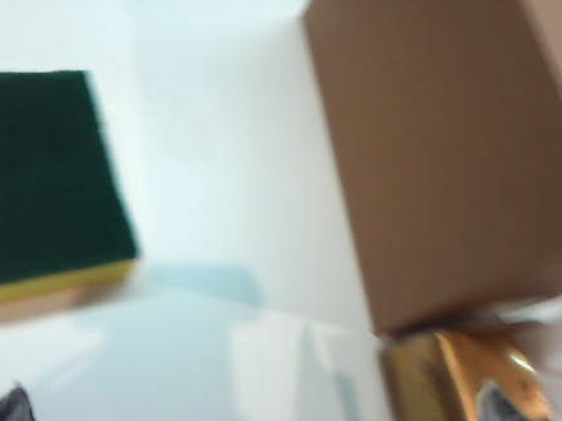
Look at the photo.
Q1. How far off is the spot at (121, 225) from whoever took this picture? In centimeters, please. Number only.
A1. 27.6

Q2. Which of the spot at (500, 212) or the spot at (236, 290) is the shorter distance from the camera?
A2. spot at (500, 212)

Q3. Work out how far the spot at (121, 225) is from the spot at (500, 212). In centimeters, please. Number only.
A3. 17.1

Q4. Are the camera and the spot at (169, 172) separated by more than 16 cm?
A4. yes

